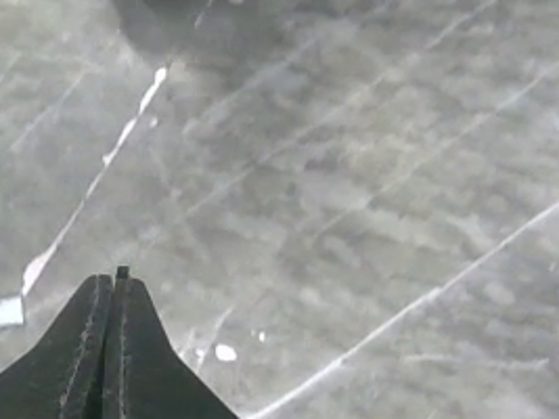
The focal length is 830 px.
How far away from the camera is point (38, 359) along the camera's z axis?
0.100 meters

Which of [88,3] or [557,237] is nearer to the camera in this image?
[557,237]

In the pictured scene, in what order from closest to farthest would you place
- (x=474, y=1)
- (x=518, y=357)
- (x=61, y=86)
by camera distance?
(x=518, y=357), (x=474, y=1), (x=61, y=86)

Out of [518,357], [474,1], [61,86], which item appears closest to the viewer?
[518,357]

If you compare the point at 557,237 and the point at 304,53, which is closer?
the point at 557,237

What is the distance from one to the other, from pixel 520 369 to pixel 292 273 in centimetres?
8.3

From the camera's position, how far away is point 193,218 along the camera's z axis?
0.322 m

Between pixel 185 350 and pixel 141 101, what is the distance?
0.103 m

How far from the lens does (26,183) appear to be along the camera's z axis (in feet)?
1.115

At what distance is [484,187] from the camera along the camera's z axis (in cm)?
30.3

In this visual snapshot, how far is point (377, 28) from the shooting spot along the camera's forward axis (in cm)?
32.1

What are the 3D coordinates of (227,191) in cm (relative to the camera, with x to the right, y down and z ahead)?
(-2.1, -0.7, 32.2)

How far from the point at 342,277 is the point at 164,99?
10.1cm

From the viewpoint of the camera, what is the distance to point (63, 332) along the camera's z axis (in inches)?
4.38

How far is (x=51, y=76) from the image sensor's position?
34.6 centimetres

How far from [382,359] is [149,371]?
0.212 metres

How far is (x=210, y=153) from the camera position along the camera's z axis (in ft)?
1.068

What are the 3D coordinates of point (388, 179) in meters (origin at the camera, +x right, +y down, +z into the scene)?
(0.038, -0.011, 0.310)

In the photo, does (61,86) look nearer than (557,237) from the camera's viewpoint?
No

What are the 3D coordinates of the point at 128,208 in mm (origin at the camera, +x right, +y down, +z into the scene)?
(-61, 0, 328)

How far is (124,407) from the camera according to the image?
0.085m

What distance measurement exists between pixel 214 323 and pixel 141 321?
7.80 inches

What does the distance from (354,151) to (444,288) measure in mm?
59
